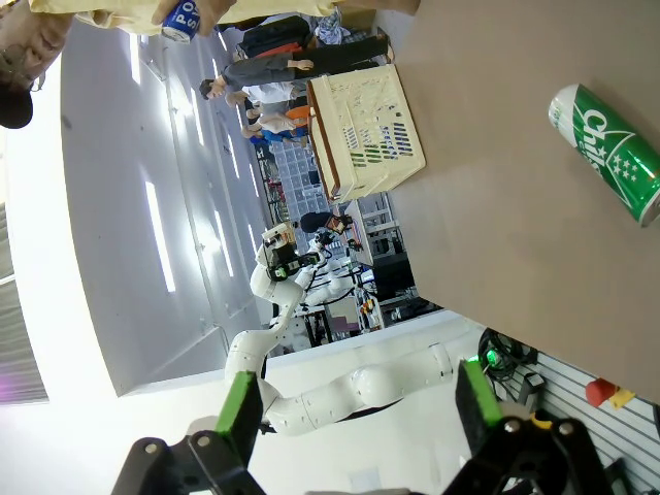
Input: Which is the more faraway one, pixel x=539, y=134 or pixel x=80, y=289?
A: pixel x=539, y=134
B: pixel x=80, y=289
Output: B
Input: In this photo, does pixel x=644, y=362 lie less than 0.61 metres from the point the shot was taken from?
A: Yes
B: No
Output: A
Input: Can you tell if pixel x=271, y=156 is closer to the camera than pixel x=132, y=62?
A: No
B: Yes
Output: A
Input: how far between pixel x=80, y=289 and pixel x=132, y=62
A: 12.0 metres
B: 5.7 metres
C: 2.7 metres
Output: C
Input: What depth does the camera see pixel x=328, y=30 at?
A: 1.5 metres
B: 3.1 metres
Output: B
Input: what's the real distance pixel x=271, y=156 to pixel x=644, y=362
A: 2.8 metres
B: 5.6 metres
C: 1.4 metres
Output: B
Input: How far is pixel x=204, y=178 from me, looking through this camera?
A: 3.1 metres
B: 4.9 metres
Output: B
